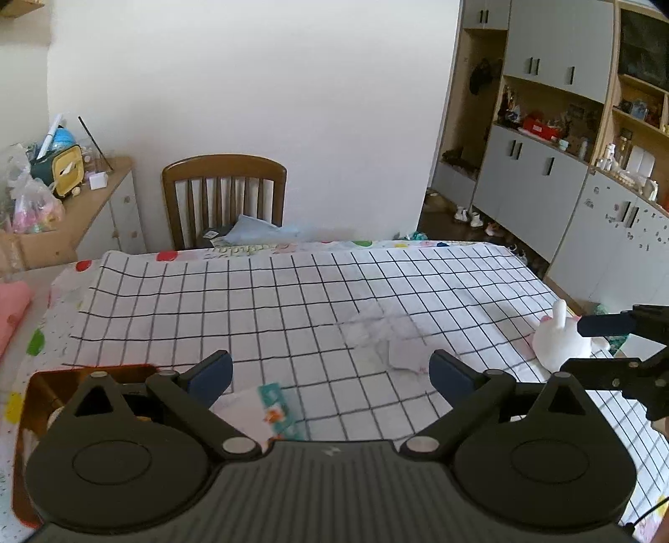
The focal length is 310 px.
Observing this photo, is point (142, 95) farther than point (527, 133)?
No

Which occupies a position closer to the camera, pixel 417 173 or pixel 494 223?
pixel 417 173

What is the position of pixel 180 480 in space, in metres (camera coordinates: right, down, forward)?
(-0.029, 0.038, 0.045)

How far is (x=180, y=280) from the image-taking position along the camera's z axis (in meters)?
0.479

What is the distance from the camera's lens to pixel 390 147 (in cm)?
124.4

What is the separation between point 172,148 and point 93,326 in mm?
838

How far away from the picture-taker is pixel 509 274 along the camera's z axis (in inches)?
24.27

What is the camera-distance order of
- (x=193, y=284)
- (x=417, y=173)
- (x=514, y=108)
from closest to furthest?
(x=193, y=284)
(x=417, y=173)
(x=514, y=108)

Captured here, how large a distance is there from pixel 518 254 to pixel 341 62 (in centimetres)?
201.5

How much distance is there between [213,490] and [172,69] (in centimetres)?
117.8

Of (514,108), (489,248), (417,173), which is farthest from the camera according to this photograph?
(514,108)

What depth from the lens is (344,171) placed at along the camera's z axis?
1.247 m

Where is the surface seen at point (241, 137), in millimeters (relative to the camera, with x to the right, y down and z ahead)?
(-326, -516, 1031)

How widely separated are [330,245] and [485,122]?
2804 millimetres

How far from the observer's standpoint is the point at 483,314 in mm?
498

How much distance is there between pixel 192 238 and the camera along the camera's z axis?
44.48 inches

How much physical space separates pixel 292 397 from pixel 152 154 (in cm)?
103.9

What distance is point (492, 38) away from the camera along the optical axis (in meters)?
2.003

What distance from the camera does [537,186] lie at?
6.261 feet

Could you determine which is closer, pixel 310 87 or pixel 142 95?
pixel 142 95

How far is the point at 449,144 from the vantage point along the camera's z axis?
286.9 cm

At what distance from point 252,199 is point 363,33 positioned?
2.548ft

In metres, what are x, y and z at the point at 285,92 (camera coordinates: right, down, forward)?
(-0.165, -0.671, 0.980)
